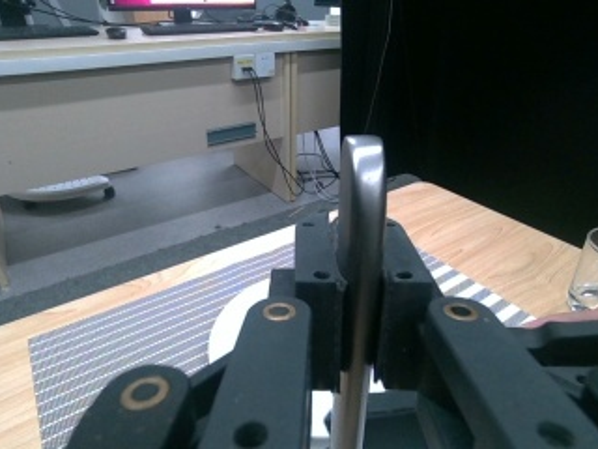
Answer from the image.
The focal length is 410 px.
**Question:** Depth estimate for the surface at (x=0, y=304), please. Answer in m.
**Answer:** 1.30m

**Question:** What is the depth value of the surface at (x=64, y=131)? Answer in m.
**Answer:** 1.28m

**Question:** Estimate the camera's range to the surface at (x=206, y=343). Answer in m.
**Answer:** 0.40m

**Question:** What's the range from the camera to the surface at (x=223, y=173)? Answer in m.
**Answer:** 2.20m

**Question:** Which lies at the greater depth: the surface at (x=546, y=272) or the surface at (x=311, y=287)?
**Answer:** the surface at (x=546, y=272)

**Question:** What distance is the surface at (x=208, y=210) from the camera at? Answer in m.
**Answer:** 1.83m

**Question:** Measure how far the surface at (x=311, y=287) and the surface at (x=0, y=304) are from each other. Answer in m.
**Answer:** 1.57m

